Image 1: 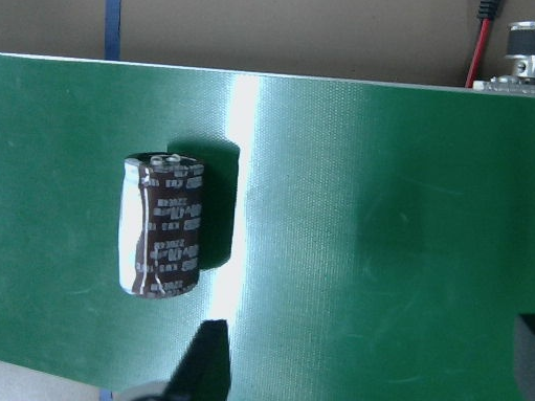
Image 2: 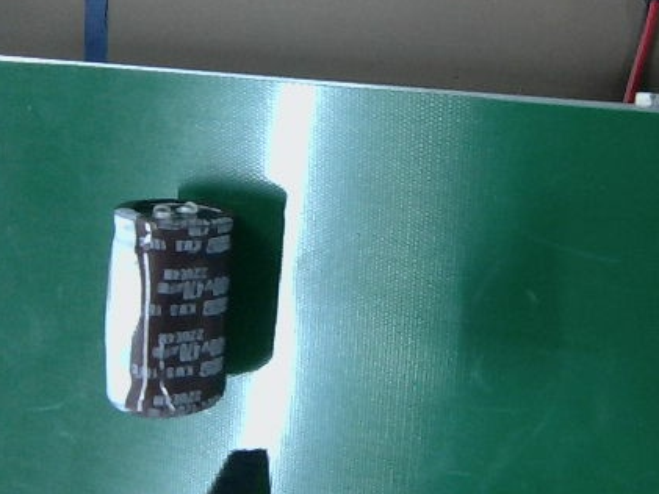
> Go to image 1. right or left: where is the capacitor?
Left
